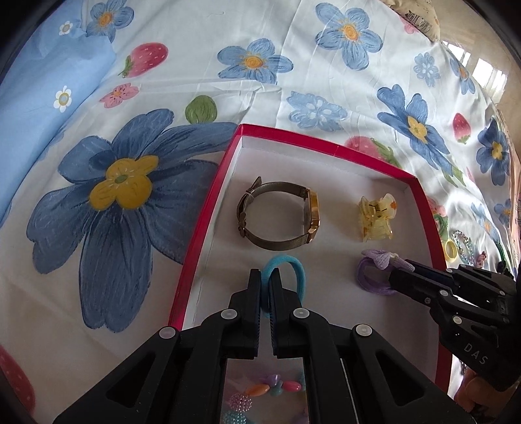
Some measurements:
(1) Determine whether the watch @ (312, 219) is narrower than 1 in.
(a) No (b) Yes
Solution: (a) No
(2) Please compute the straight-line distance between the watch @ (312, 219) and the flowered bedsheet @ (98, 224).
(a) 0.9 in (b) 7.3 in (c) 3.7 in (d) 1.9 in
Solution: (b) 7.3 in
